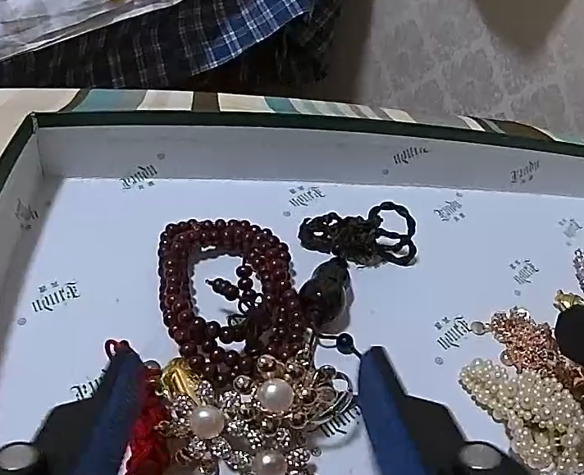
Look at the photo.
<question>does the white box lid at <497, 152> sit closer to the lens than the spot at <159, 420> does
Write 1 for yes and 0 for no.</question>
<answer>0</answer>
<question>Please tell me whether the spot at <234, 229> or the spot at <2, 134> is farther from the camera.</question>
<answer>The spot at <2, 134></answer>
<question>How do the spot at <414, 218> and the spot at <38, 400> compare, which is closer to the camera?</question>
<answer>The spot at <38, 400></answer>
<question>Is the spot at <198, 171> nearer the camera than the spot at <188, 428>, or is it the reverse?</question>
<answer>The spot at <188, 428></answer>
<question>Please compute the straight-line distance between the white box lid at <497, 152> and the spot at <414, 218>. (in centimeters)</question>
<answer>6.2 centimetres</answer>
